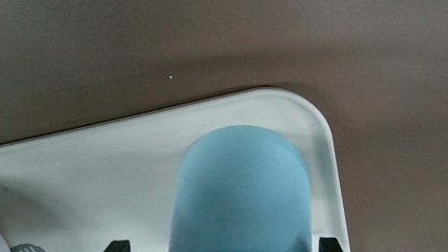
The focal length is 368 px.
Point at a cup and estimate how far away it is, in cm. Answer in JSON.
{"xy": [239, 222], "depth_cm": 13.8}
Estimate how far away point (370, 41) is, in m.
0.183
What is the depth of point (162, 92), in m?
0.193
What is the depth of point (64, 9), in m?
0.176
